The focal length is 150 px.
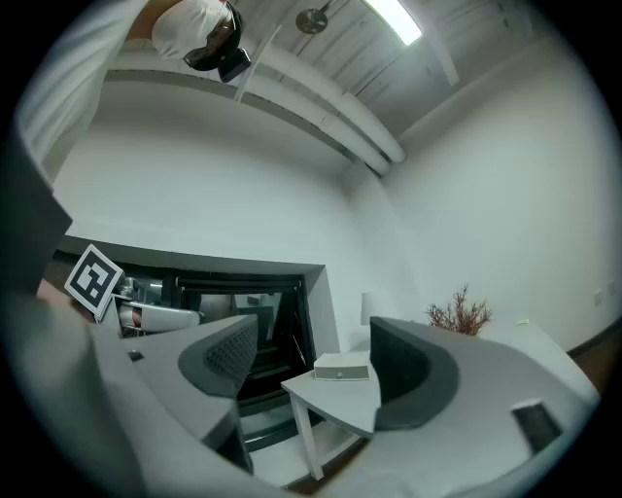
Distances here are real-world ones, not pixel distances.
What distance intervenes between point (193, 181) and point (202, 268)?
51.2 cm

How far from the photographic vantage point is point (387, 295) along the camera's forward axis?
2.264 feet

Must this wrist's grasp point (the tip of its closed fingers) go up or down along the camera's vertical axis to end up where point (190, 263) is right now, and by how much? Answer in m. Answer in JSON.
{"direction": "down", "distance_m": 0.039}

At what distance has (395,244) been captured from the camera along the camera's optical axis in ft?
3.962

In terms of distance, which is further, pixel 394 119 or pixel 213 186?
pixel 394 119

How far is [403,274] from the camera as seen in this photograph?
1.107m

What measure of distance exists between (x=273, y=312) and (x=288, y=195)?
4.262ft

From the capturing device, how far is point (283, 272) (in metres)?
1.039

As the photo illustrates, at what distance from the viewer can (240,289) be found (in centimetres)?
88.6

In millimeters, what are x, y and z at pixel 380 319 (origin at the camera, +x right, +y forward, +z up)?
(42, 80, -45)

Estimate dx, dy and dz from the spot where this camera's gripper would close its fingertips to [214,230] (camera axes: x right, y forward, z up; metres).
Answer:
(-0.485, 0.548, 0.131)

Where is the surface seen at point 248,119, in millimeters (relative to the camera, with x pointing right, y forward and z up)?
(-570, 1002, 1125)

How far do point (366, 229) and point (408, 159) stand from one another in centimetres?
91.5

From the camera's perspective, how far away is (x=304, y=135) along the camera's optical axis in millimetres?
1260

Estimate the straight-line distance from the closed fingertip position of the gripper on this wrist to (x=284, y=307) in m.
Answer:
1.266

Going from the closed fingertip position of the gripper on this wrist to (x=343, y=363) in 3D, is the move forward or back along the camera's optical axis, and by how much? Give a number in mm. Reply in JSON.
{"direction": "forward", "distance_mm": 414}

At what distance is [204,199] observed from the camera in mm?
677

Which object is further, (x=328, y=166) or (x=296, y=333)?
(x=328, y=166)

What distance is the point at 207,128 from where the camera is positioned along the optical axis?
86.8cm

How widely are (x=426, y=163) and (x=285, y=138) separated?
1425mm

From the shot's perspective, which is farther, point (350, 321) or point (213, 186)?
point (350, 321)

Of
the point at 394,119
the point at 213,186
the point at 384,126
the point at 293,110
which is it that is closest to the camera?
the point at 213,186

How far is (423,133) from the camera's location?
1.117 m

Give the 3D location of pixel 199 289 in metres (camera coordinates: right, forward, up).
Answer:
(-0.668, 0.726, -0.261)

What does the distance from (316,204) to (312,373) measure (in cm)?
118.3

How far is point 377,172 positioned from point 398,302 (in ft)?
4.629

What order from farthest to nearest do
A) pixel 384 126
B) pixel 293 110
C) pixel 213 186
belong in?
pixel 384 126 → pixel 293 110 → pixel 213 186
